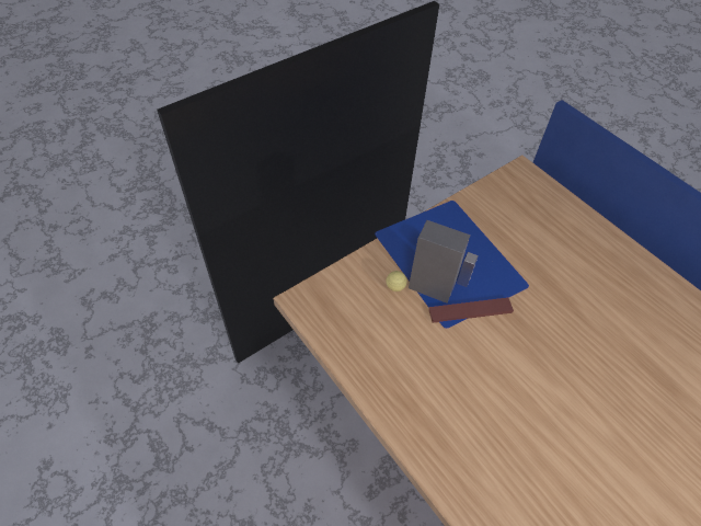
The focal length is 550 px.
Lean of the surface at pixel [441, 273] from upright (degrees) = 0
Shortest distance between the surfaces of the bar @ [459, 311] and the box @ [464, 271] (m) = 0.038
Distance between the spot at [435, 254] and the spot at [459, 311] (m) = 0.141
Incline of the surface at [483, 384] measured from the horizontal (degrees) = 0
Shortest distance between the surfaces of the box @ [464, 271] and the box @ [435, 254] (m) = 0.008
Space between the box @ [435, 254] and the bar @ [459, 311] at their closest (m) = 0.008
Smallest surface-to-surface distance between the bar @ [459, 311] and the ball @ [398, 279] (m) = 0.059
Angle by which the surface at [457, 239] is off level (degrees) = 0
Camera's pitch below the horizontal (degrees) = 54
